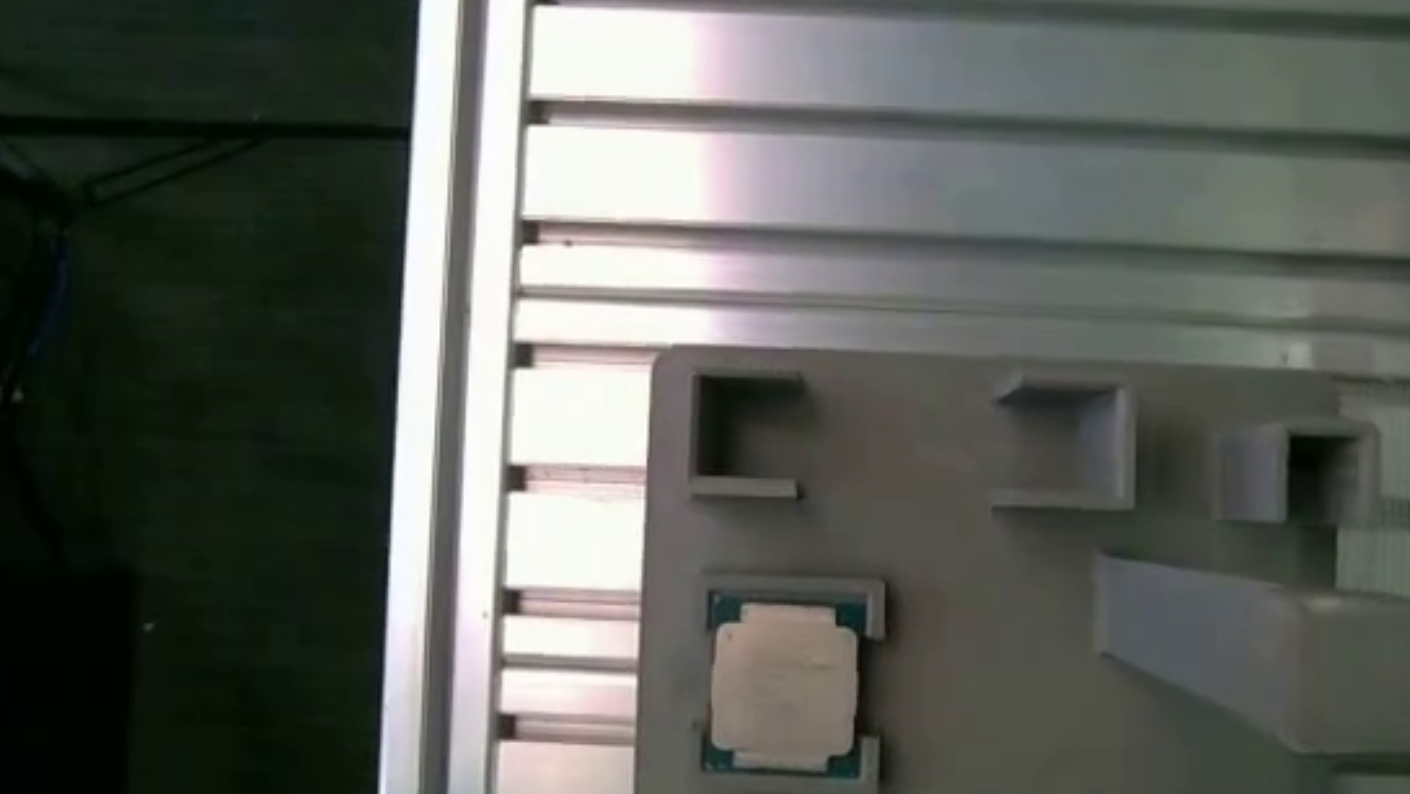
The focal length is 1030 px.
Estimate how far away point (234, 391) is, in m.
1.186
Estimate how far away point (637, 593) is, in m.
0.330
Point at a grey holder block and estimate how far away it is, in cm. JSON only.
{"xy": [1328, 671], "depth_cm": 18.2}
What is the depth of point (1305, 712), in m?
0.182
